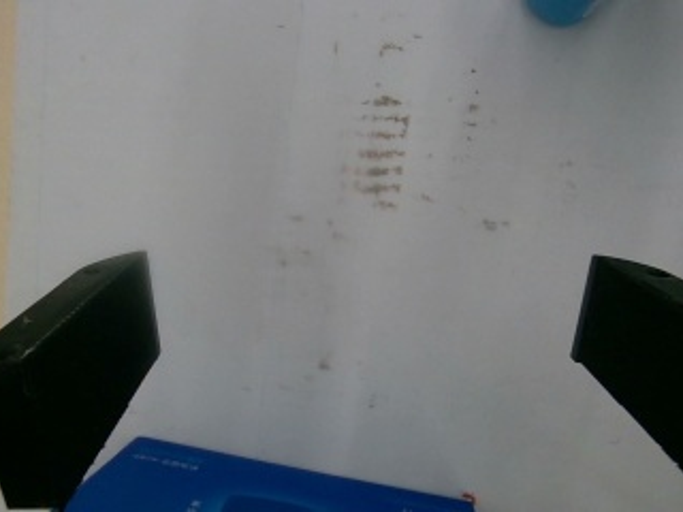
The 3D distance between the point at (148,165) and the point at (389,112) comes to 7 inches.
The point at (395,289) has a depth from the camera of 12 inches.
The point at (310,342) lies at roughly 13 inches from the camera.
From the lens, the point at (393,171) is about 12 inches away.
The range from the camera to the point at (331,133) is 12 inches.
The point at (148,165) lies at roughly 12 inches from the camera.
